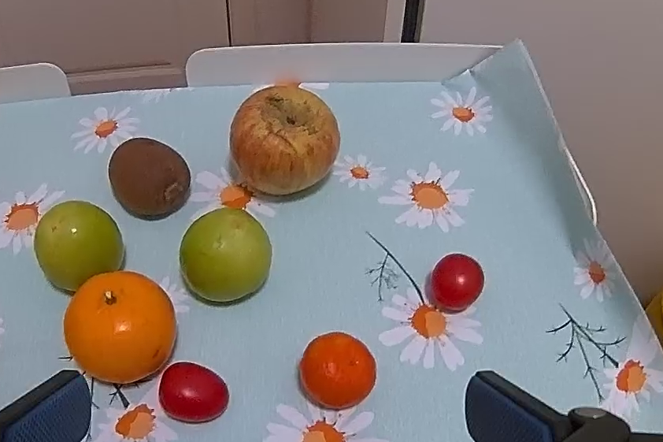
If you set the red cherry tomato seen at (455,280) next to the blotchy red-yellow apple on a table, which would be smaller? red cherry tomato
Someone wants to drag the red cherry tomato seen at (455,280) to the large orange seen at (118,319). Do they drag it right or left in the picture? left
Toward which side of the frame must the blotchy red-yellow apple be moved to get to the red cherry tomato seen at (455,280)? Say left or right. right
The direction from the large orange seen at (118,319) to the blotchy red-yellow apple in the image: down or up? up
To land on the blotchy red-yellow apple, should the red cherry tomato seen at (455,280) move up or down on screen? up
